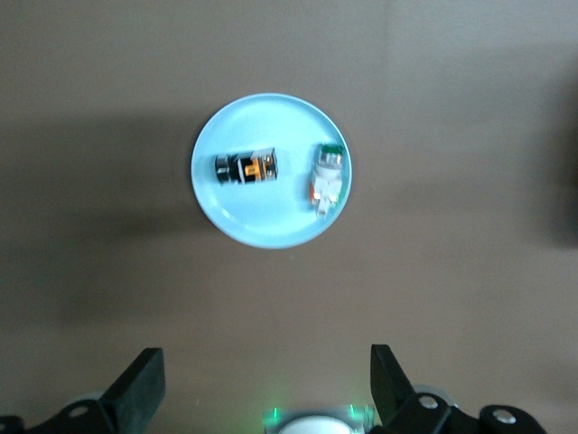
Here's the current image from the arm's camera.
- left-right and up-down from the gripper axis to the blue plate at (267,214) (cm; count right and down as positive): (-2, -5)
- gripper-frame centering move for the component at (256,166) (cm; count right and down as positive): (-3, -10)
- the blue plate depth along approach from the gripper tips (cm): 28
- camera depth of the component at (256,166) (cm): 38
